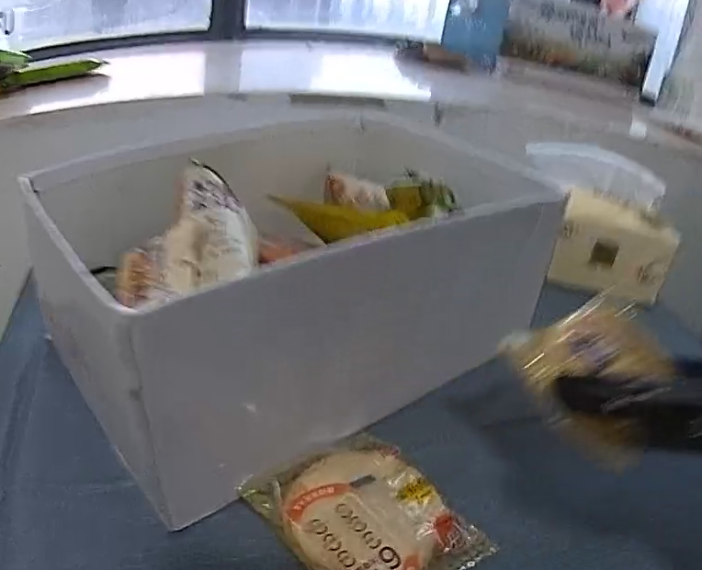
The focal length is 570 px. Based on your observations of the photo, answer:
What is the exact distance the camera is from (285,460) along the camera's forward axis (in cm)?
26.8

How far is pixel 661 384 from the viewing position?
0.623 ft

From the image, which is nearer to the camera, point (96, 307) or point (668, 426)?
point (668, 426)

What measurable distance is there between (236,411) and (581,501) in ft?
0.618

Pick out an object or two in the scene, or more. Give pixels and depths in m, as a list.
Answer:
- white box (277,345): 0.232 m

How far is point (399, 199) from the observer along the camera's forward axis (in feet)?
1.215

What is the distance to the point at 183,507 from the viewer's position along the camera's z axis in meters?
0.233

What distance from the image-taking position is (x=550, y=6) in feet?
2.579

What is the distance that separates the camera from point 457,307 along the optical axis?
12.41 inches

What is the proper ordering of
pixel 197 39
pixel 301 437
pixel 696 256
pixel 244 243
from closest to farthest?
pixel 301 437 → pixel 244 243 → pixel 696 256 → pixel 197 39

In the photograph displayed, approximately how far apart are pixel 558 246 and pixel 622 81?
60.5cm

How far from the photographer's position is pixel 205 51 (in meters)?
0.784

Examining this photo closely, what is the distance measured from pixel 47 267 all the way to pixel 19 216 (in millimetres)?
249

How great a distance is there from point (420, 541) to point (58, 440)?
20.6 centimetres

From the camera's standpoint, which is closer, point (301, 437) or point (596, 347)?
point (596, 347)

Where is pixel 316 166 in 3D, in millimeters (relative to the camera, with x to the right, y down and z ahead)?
(-29, -98, 462)

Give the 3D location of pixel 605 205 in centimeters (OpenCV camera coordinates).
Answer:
(22.2, -8.0, 46.6)

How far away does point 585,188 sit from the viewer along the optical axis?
481 millimetres
